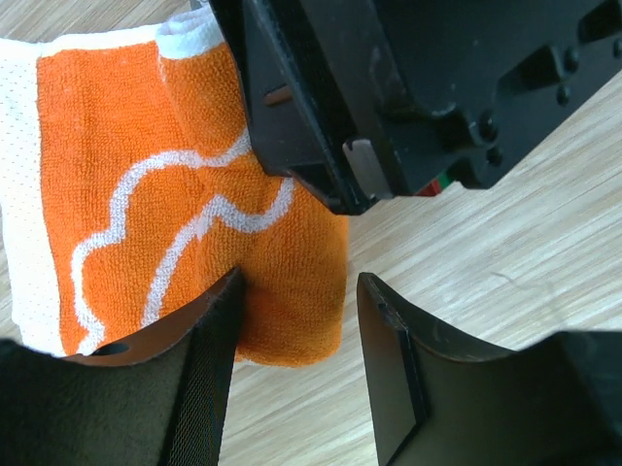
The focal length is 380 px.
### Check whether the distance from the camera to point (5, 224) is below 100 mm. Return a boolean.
False

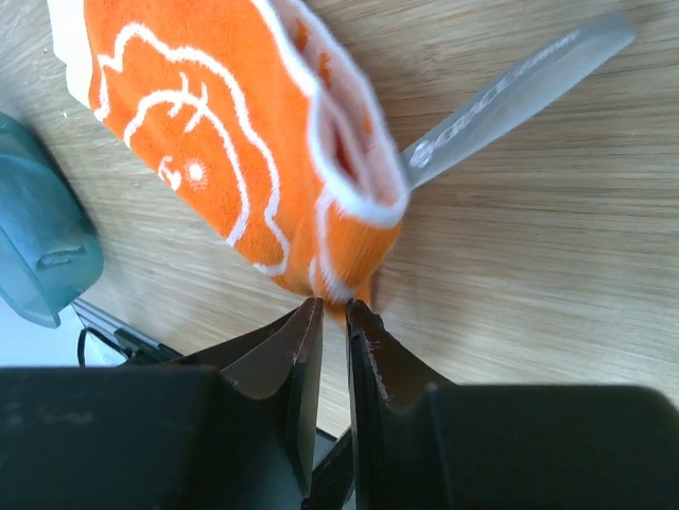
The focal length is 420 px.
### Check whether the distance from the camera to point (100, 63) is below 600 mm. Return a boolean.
True

